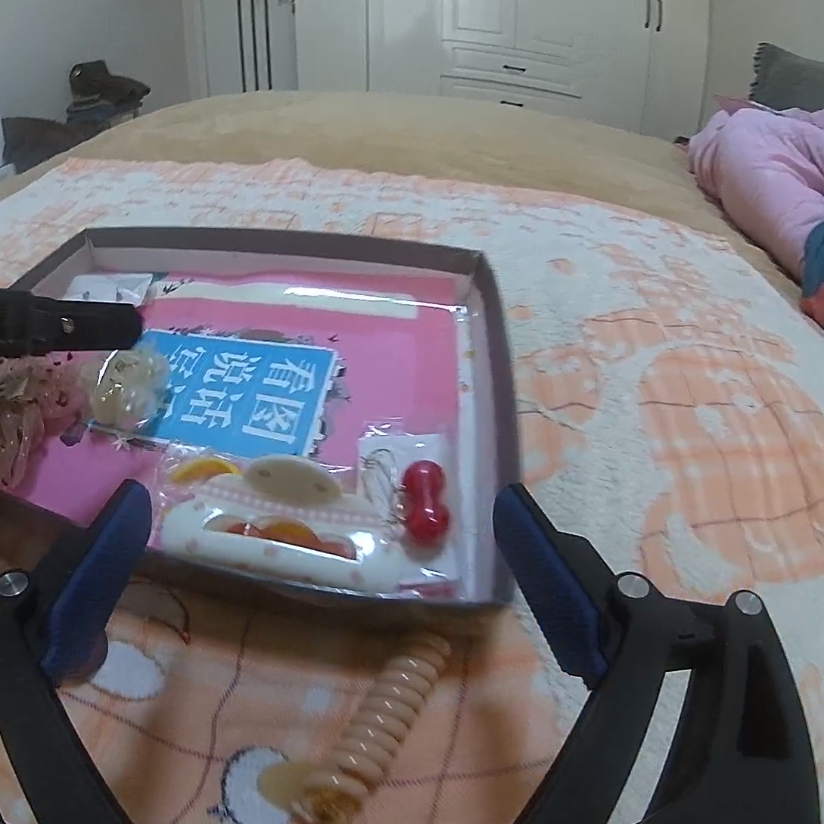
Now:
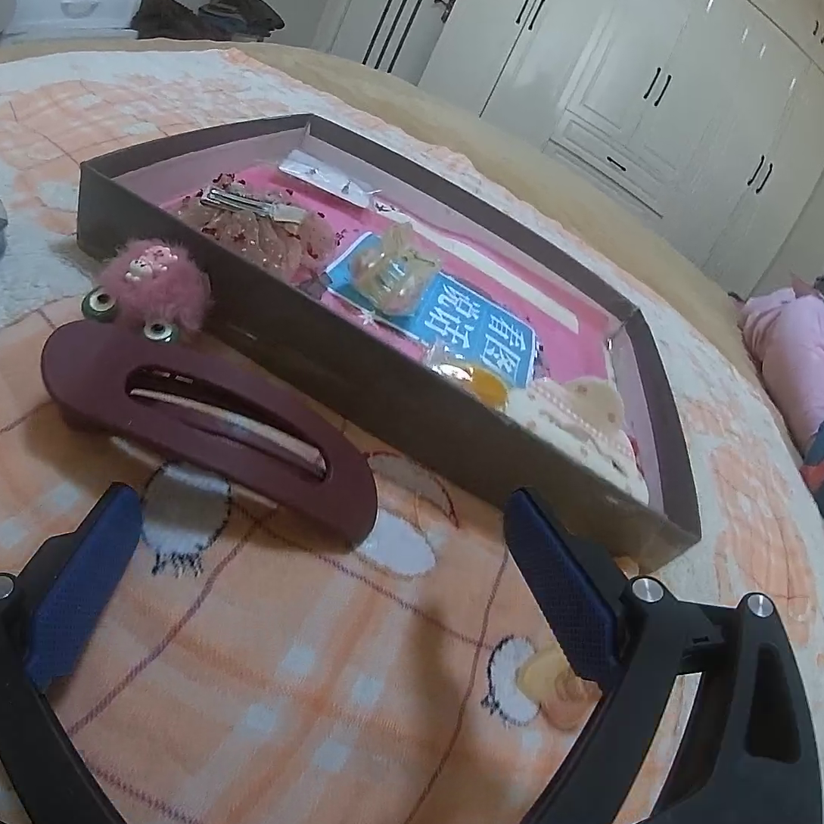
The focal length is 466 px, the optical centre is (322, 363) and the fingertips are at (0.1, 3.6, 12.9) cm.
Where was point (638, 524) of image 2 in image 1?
[388, 609]
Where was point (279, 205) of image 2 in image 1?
[16, 377]
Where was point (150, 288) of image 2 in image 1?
out of view
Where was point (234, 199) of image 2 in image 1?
out of view
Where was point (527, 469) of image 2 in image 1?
[221, 583]
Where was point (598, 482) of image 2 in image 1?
[295, 585]
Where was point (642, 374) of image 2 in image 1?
[490, 339]
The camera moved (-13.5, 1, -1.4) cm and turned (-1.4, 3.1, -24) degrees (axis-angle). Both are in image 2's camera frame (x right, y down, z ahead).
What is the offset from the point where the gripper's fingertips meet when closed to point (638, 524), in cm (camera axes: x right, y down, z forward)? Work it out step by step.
Match in image 1: (388, 609)
Lens distortion: too large to triangulate
Depth by eye ≈ 13.7 cm
Right of the camera ≈ 11.8 cm
Down from the camera ≈ 6.0 cm
From the fingertips = (right, down, depth) - fingertips = (11.8, 6.0, 13.7) - (0.1, 3.6, 12.9) = (11.7, 2.4, 0.8) cm
If I closed now, would that point be between the fingertips? no
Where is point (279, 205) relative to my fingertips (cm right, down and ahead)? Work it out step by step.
Match in image 1: (16, 377)
Lens distortion: too large to triangulate
Depth by eye ≈ 19.8 cm
Right of the camera ≈ -1.9 cm
Down from the camera ≈ -7.0 cm
From the fingertips = (right, down, depth) - fingertips = (-1.9, -7.0, 19.8) - (0.1, 3.6, 12.9) = (-2.0, -10.6, 6.9) cm
If I closed now, would that point be between the fingertips? no
